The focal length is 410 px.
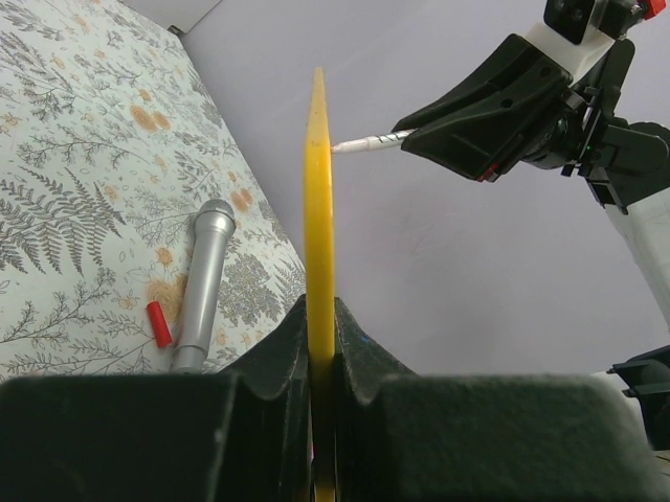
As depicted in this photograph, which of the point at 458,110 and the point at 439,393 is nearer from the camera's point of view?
the point at 439,393

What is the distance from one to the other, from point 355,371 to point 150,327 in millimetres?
331

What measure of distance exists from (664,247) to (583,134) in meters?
0.13

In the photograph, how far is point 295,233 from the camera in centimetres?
76.8

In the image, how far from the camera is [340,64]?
0.73m

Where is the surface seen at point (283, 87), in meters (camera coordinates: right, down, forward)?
(-0.081, -0.311, 0.759)

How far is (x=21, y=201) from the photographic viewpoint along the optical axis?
0.31m

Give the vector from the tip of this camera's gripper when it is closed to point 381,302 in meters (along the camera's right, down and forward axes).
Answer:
(0.101, 0.069, 0.599)

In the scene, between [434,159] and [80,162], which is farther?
[80,162]

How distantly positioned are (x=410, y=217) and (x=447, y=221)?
6.3 centimetres

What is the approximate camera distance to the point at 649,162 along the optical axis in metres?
0.35

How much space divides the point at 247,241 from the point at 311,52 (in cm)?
38.2

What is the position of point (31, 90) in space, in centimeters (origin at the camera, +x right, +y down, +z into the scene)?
(-27.6, -15.4, 38.0)

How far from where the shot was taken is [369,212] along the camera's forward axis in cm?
74.2

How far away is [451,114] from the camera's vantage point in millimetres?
301

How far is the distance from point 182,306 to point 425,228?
0.46 metres

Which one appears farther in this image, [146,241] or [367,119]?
[367,119]

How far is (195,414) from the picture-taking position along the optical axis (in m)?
0.03

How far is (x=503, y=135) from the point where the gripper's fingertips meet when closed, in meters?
0.24

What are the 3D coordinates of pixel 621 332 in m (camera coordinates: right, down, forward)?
(0.470, 0.123, 0.648)

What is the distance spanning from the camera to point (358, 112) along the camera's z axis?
728mm

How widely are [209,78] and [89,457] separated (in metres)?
0.87

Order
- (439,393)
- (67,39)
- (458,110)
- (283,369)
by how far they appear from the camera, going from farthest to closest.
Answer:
(67,39)
(458,110)
(283,369)
(439,393)

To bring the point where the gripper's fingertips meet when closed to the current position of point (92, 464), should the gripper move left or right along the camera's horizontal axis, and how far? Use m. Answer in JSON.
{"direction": "left", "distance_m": 0.016}

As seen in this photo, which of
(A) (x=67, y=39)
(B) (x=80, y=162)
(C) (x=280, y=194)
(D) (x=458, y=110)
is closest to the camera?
(D) (x=458, y=110)

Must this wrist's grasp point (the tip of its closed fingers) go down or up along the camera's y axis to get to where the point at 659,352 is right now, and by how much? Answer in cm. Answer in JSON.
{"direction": "down", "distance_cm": 8.8}

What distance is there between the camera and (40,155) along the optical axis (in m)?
0.35
